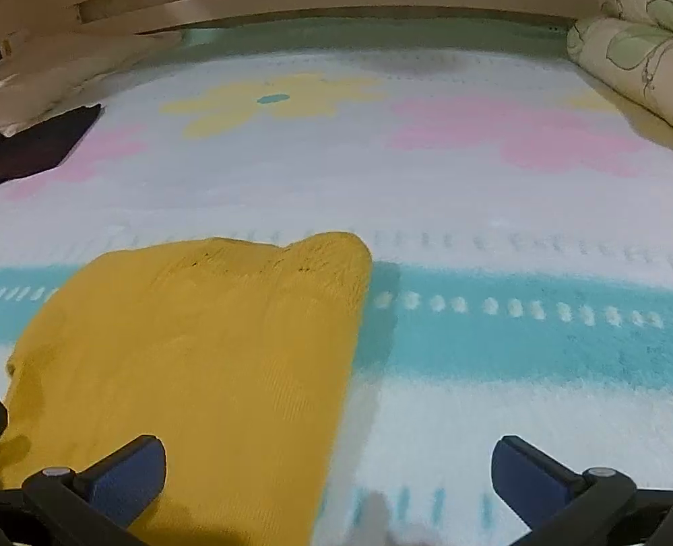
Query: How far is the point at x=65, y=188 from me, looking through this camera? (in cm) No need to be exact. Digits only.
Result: 53
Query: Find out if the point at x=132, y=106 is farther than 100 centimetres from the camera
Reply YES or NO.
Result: NO
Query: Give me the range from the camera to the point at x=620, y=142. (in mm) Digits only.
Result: 515
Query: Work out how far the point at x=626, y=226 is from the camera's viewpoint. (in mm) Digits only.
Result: 370
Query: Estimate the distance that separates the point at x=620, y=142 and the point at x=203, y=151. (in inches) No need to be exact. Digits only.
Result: 19
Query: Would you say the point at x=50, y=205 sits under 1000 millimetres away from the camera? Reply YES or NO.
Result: YES
